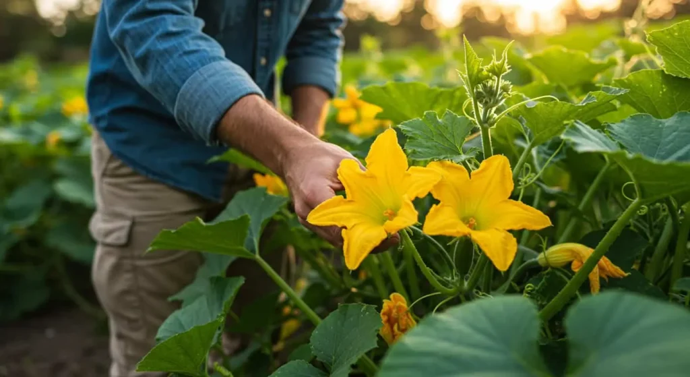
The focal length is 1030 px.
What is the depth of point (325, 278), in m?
1.849
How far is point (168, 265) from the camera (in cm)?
211.8
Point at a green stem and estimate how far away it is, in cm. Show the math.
Location: (590, 262)
Endpoints: (544, 320), (639, 200)
Apparent span = sqrt((639 - 544)^2 + (320 - 200)^2) = 153 px
Physical span: about 19.3 cm
Depth = focal length * physical span / apparent span = 1030 * 19.3 / 153 = 129.9 cm
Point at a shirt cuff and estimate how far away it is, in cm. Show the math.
Location: (211, 97)
Endpoints: (182, 127), (240, 67)
Apparent span = sqrt((240 - 182)^2 + (127 - 67)^2) = 83 px
Physical span: about 13.1 cm
Depth = focal length * physical span / apparent span = 1030 * 13.1 / 83 = 162.6 cm
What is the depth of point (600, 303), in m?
1.048
